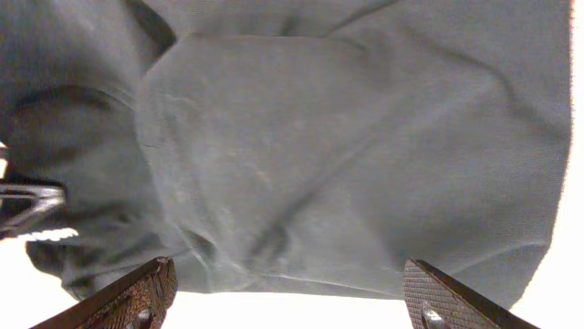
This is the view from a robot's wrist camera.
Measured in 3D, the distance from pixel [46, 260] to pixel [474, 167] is 358 mm.
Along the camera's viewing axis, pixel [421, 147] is 170 mm out.
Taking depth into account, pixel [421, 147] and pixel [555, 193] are 74 mm apart.
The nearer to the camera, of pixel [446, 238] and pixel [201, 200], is pixel [446, 238].
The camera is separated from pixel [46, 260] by 273 mm.
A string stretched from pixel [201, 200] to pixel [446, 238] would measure 164 mm.
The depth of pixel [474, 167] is 165 mm.
